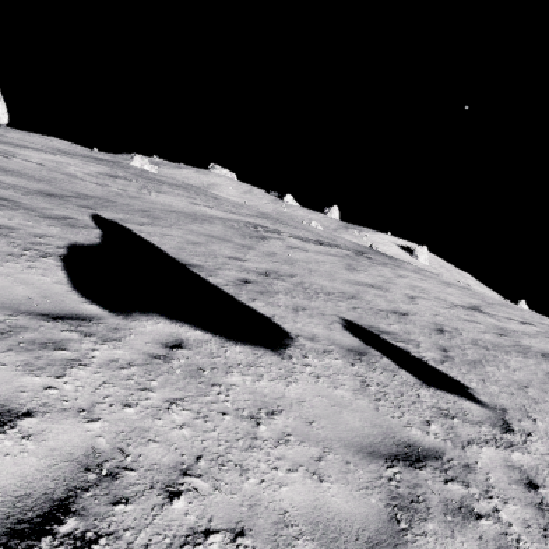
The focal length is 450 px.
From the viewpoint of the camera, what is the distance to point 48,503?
252 cm

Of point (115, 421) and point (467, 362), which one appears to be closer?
point (115, 421)

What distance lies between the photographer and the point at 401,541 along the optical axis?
3.30 meters

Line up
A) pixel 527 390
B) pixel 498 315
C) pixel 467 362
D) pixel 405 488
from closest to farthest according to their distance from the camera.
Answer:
pixel 405 488, pixel 527 390, pixel 467 362, pixel 498 315

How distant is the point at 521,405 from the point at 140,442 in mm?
6253

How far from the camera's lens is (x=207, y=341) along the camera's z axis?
5554 mm

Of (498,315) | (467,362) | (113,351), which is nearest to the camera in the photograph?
(113,351)

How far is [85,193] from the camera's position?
43.8ft

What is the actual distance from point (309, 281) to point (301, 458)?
24.7ft

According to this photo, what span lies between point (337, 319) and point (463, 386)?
2.41 m

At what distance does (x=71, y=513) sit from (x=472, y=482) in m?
3.77

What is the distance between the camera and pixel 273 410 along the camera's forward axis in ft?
14.7

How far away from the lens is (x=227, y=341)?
5.76m

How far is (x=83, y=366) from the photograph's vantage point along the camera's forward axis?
13.3 feet

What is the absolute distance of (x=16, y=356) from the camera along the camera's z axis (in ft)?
12.5

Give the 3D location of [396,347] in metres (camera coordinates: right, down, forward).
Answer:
(2.12, 1.31, 8.04)

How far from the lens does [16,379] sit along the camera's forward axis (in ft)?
11.6

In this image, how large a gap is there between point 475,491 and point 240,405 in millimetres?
2388

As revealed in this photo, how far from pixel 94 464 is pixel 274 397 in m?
2.20

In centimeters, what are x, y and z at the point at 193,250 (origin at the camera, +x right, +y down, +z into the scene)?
(-194, -53, 1051)

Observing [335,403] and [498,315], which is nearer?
[335,403]

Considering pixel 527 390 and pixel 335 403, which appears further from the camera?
pixel 527 390

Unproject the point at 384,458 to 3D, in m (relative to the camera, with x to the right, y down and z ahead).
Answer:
(1.06, 1.80, 4.33)
